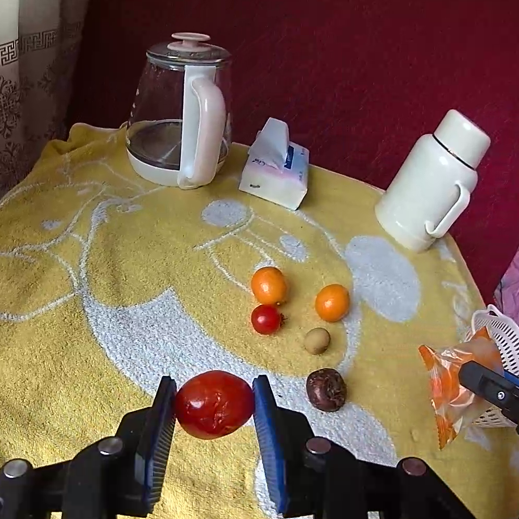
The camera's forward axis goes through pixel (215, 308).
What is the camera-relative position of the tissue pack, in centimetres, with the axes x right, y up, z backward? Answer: [8.6, 18.3, -40.8]
